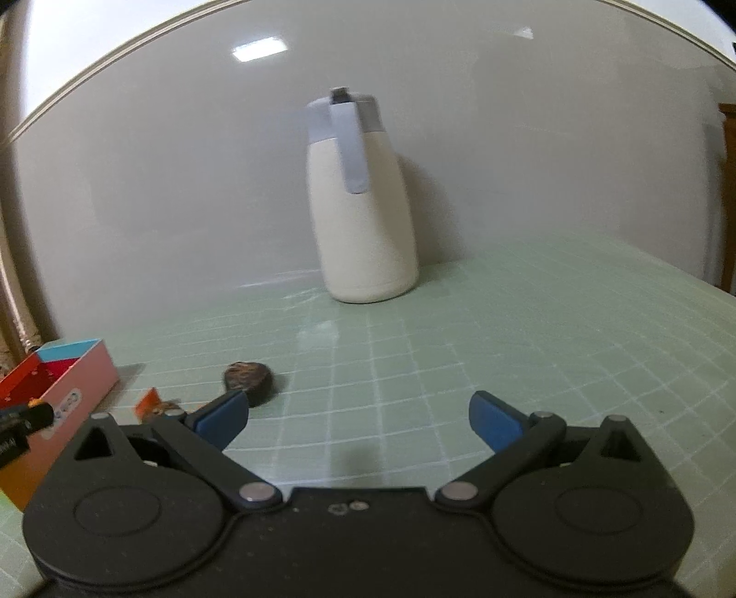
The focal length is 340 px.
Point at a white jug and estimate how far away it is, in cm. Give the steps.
Pixel: (361, 219)
Endpoints: (310, 203), (404, 186)
Apparent span = √((404 - 310)² + (203 - 186)²) = 96 px
True span ≈ 12.1 cm
Depth = focal length · true span / apparent span = 340 · 12.1 / 96 = 42.9 cm
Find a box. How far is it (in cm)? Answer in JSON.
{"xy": [72, 376], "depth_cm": 26.9}
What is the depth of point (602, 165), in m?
0.480
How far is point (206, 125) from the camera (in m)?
0.471
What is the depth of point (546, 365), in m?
0.252
